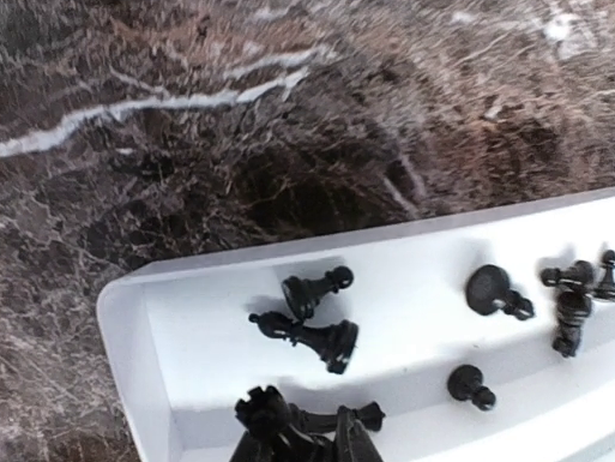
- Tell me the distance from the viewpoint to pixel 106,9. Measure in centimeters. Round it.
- about 13 cm
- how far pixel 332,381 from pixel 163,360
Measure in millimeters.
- about 64 mm
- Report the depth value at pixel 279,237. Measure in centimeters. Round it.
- about 15 cm
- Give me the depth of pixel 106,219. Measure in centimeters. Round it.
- about 14 cm
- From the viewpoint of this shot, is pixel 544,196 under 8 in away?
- yes
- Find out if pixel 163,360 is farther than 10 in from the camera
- no
